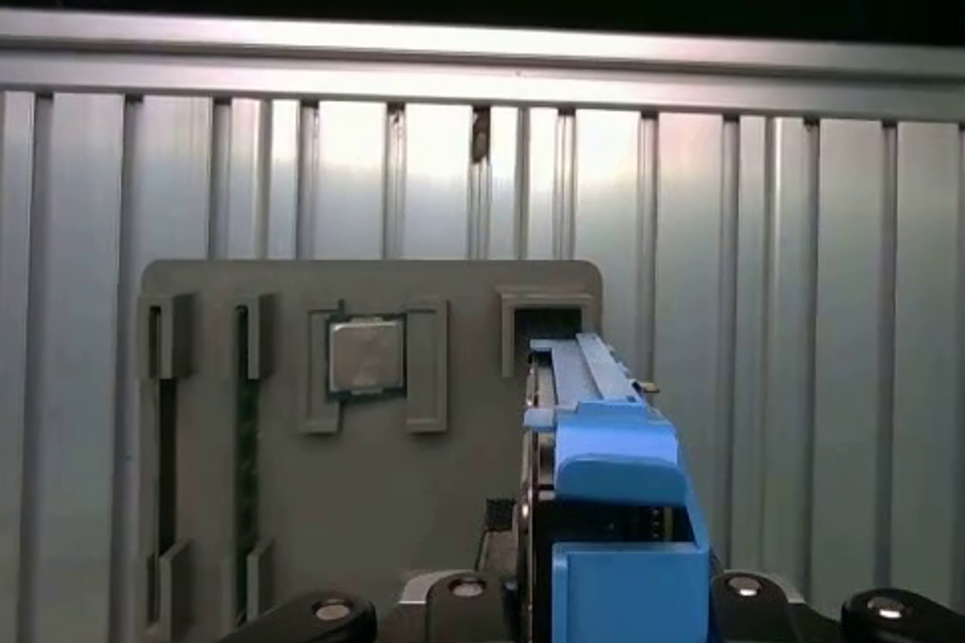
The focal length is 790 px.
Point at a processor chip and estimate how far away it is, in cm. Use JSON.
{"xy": [368, 356], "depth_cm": 34.7}
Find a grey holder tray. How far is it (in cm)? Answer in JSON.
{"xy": [211, 308], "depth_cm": 34.8}
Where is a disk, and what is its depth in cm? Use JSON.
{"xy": [600, 507], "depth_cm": 11.6}
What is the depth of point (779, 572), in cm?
37.8
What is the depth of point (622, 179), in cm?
37.6
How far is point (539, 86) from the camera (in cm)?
37.2
